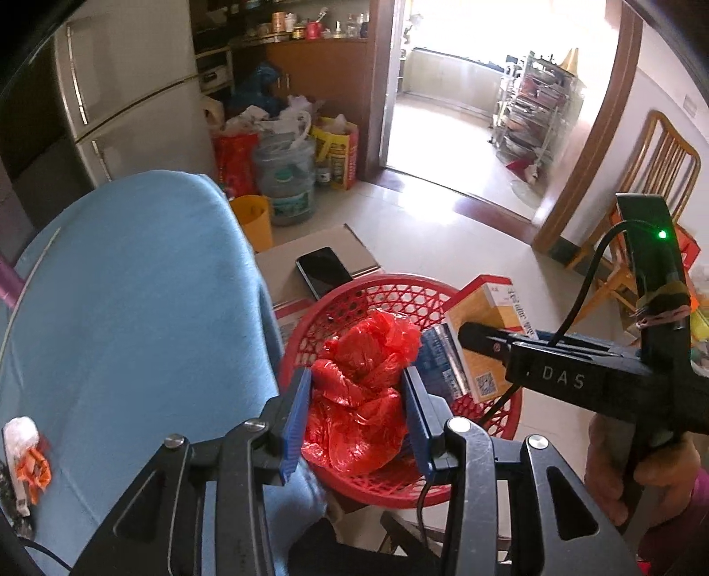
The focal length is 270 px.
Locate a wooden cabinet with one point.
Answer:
(319, 75)

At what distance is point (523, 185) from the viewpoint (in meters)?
1.584

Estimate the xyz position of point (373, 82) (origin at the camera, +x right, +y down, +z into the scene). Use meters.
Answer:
(0.090, -1.008, 0.930)

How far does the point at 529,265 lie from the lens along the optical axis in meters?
1.107

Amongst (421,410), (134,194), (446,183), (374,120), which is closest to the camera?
(421,410)

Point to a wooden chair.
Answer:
(665, 164)

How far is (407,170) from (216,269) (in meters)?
1.559

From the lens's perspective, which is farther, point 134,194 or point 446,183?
point 446,183

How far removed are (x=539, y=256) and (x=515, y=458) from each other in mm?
1450

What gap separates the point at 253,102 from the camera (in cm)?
103.8

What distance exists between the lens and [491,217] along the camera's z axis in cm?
129.8

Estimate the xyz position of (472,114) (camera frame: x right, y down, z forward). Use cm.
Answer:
(155.3, -247.9, 266.9)

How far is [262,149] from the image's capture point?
928 mm

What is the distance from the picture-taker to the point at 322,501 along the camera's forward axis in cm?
18.6

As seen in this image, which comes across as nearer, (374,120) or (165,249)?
(165,249)

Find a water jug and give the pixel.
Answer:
(286, 182)

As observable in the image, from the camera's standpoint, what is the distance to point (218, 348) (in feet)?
0.639

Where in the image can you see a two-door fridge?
(129, 98)

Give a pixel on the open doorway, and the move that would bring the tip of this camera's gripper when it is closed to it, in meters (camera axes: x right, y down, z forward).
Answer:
(448,89), offset (1.259, -2.900, 2.493)

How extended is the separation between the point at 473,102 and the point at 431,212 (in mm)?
2857

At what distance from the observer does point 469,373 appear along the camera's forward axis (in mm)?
185

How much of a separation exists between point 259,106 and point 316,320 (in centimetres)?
134.1
